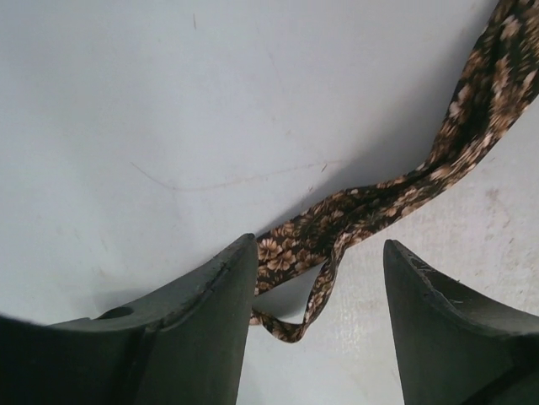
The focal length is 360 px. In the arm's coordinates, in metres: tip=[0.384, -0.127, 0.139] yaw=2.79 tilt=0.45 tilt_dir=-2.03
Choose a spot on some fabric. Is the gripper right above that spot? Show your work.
Fabric: at (535, 31)
Where the gripper would land: (310, 154)
Error right in the image ~ 0.140 m
Error up in the image ~ 0.082 m
Image right, in the arm's axes = (cos(yaw), sin(yaw)) = (cos(2.79), sin(2.79)) = (-0.939, 0.344)
Image up, in the arm's axes = (-sin(yaw), cos(yaw)) = (-0.344, -0.939)
Move = error right * image right + error up * image up = 0.140 * (-0.939, 0.344) + 0.082 * (-0.344, -0.939) = (-0.160, -0.029) m
New position = tip + move = (0.384, -0.127) + (-0.160, -0.029) = (0.224, -0.156) m
Distance to move = sqrt((-0.160)**2 + (-0.029)**2) = 0.163 m
Lined up (within 0.02 m)? 0.163 >= 0.02, so no
